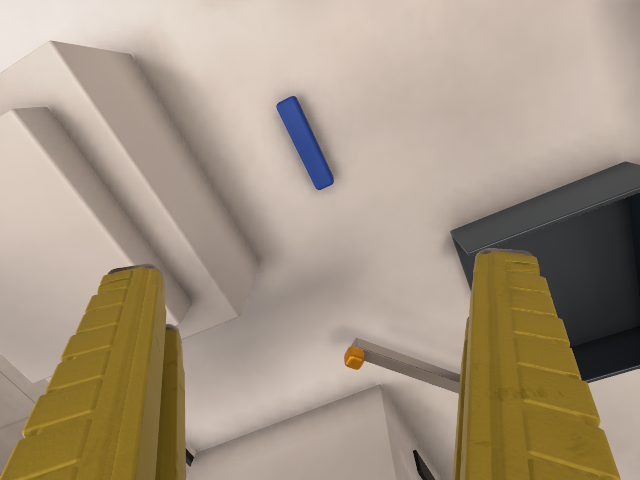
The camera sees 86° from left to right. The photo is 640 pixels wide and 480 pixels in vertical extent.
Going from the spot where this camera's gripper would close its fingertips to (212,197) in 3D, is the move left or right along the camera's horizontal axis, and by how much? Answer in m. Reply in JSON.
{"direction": "left", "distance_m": 0.109}

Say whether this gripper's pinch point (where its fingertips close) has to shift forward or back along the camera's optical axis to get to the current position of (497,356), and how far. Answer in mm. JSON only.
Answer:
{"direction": "back", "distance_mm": 65}

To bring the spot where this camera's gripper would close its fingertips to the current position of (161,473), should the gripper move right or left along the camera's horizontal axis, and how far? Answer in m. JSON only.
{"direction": "left", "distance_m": 0.041}

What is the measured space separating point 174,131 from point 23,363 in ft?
0.798

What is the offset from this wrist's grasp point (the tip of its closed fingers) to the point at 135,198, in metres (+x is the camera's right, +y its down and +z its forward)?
(-0.141, -0.058, 0.118)

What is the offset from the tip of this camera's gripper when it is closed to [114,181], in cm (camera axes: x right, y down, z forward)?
(-15.4, -7.0, 11.3)

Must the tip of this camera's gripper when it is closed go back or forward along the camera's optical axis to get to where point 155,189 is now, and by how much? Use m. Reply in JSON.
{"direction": "forward", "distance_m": 0.118}

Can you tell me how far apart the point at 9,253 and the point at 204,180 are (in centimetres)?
16.3

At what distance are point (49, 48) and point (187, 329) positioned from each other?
0.232 meters

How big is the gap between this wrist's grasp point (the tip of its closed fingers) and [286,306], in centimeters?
28.5

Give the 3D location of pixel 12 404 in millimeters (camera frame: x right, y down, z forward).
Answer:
(-1489, 797, 1653)

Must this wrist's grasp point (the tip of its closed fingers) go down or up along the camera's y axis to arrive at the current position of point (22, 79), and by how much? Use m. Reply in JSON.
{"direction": "up", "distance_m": 0.134}

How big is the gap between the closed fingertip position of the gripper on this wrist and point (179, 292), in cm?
18.7

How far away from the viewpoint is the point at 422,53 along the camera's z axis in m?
0.306

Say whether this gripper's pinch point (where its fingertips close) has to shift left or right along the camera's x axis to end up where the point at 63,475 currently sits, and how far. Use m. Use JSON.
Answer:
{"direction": "left", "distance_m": 0.044}

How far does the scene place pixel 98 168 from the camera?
0.254m

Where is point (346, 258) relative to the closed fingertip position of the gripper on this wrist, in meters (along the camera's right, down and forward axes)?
(0.031, -0.004, 0.247)

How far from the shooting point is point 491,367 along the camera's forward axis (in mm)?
78

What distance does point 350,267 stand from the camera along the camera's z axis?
39.7cm

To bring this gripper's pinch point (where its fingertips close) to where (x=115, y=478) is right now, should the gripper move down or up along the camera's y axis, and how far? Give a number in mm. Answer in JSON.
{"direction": "down", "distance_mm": 17}
